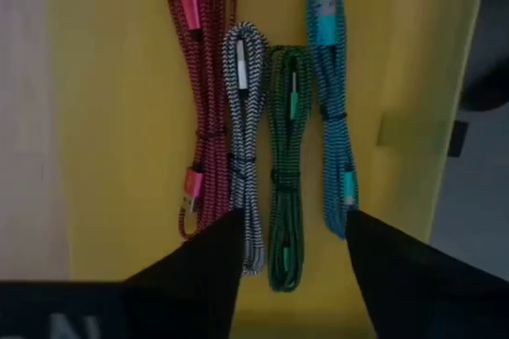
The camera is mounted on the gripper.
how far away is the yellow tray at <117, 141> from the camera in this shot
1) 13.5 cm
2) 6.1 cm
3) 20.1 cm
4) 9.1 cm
3)
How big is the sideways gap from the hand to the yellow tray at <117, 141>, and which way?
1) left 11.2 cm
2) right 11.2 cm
1)
